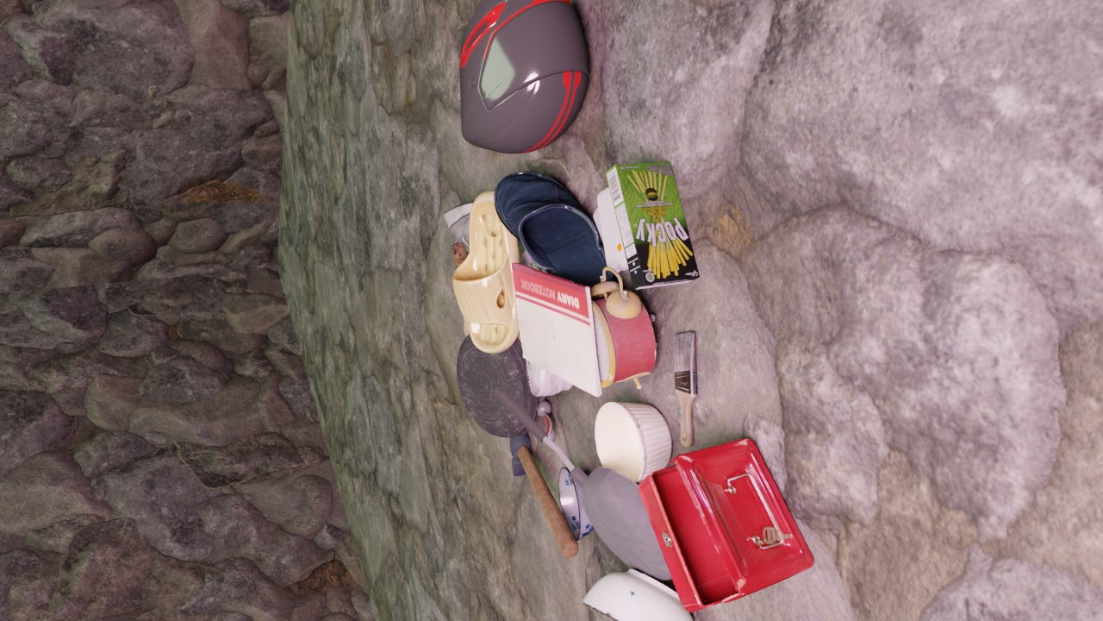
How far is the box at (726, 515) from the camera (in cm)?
86.9
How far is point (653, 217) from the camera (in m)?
0.938
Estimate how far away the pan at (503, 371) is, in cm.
135.9
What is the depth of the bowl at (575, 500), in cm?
122.3
